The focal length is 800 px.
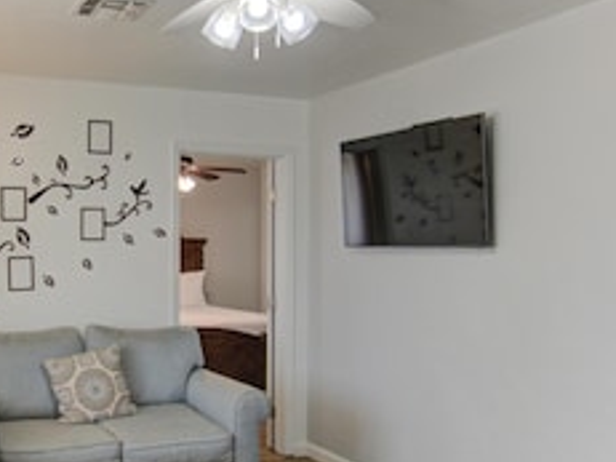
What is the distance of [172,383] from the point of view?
15.3 feet

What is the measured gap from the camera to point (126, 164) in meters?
5.00

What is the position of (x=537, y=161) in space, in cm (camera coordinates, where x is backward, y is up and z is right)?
(-383, 33, 103)

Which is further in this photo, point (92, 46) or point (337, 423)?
point (337, 423)

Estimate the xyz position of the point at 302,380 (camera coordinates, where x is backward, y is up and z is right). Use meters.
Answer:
(-5.63, -1.02, -0.07)

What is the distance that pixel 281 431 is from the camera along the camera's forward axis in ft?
18.4

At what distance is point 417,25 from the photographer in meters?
3.78

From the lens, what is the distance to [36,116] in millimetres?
4709

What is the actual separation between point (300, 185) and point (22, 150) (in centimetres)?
191

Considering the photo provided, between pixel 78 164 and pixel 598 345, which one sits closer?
pixel 598 345

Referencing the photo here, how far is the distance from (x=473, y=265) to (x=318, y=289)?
156cm

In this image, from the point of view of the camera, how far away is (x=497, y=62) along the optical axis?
159 inches

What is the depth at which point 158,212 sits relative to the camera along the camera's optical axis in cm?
511

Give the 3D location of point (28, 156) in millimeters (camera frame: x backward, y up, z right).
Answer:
(-4686, 461, -1727)

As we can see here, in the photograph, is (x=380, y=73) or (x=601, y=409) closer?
(x=601, y=409)

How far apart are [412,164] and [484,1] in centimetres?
127

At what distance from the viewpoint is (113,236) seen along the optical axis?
16.3 ft

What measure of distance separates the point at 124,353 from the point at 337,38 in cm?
217

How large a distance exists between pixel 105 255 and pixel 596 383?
2.87m

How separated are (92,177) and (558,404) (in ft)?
9.57

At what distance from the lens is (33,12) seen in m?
3.33
